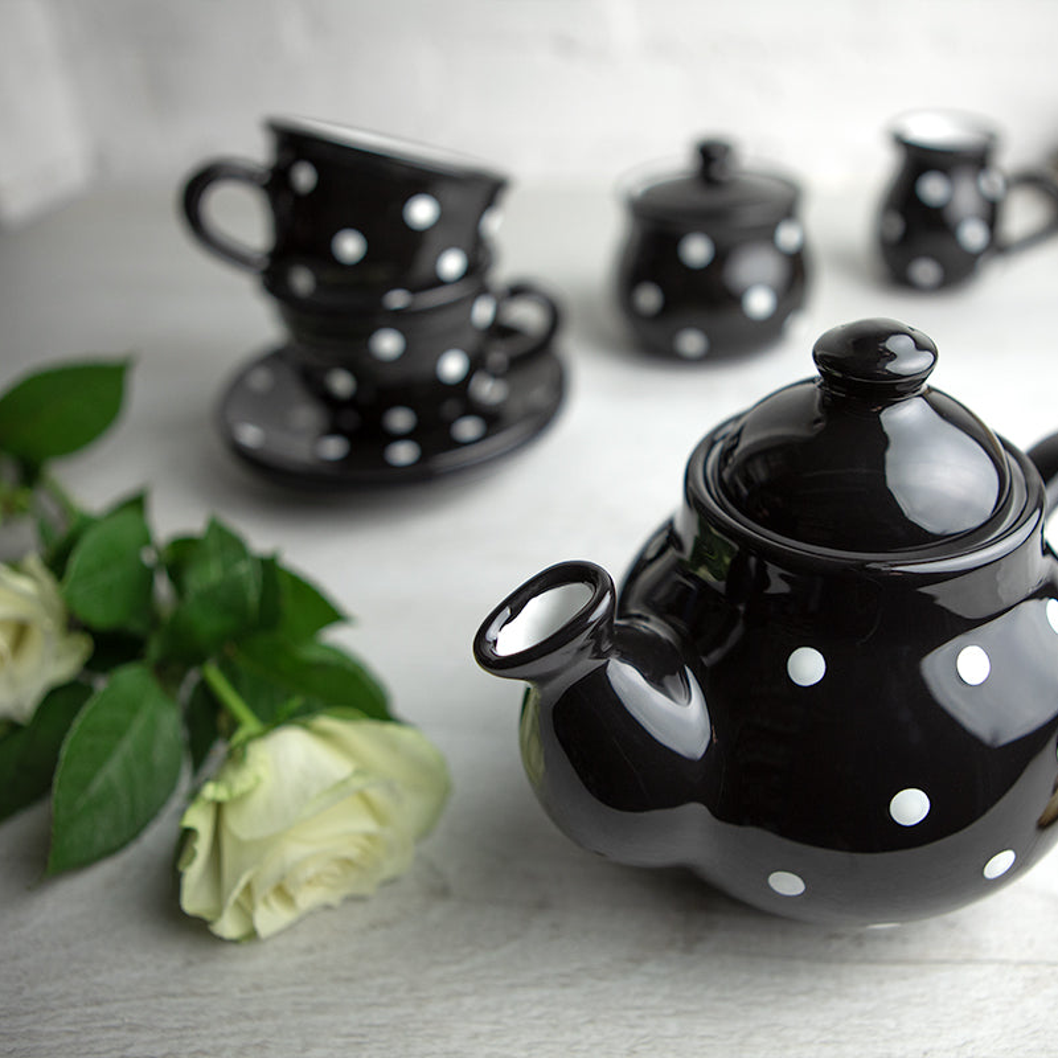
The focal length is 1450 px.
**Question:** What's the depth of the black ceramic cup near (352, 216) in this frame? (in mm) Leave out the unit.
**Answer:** 668

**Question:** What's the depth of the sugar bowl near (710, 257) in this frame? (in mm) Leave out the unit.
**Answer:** 804

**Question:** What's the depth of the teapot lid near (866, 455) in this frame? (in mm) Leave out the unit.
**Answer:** 452

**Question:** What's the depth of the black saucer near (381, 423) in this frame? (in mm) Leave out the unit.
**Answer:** 730

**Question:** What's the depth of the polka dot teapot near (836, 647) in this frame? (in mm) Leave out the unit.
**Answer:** 450

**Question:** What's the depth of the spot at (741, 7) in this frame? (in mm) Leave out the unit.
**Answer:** 1064

